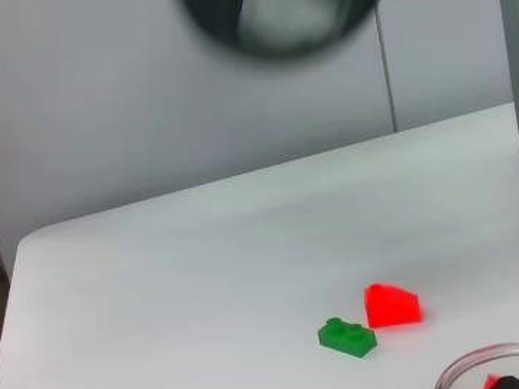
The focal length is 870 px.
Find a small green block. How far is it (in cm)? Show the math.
Location: (340, 336)
Edges: (321, 328), (374, 346)
Size in the image = sqrt((374 - 321)^2 + (346 - 328)^2) = 56 px
Real size: about 3.4 cm
Distance from the camera = focal length * real size / size in the image = 870 * 3.4 / 56 = 52.8 cm
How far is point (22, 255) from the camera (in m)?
0.746
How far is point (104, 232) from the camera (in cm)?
75.6
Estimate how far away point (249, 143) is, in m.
0.848
